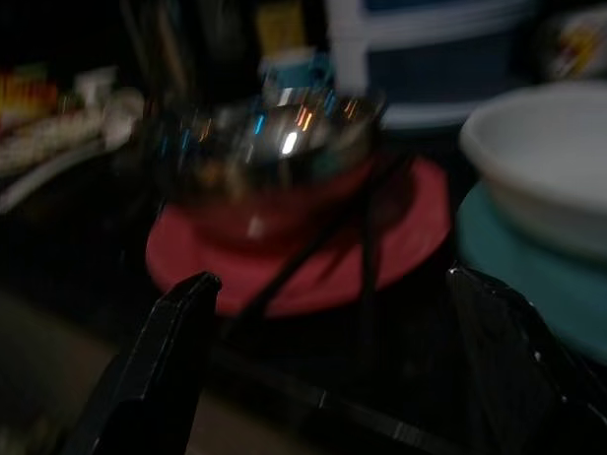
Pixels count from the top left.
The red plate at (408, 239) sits 236 mm from the camera.
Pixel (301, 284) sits 224 mm from the camera.
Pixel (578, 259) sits 199 mm from the camera.
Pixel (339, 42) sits 444 mm from the camera.
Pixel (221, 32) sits 587 mm from the camera.
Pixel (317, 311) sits 215 mm from the camera.
